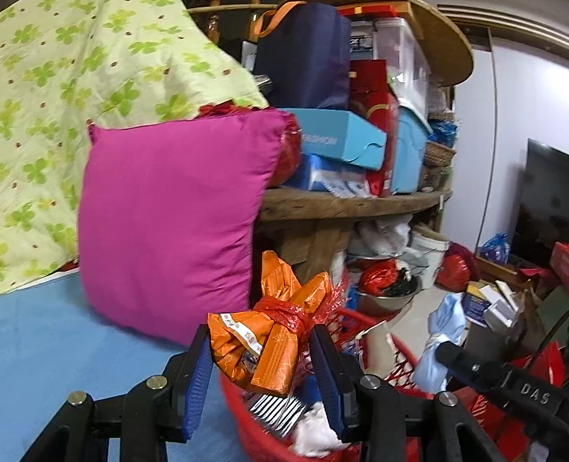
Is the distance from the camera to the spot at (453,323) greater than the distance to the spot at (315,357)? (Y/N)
Y.

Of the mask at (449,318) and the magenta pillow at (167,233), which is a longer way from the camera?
The magenta pillow.

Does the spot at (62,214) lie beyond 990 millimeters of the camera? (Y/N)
N.

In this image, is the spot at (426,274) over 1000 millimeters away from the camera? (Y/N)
Y.

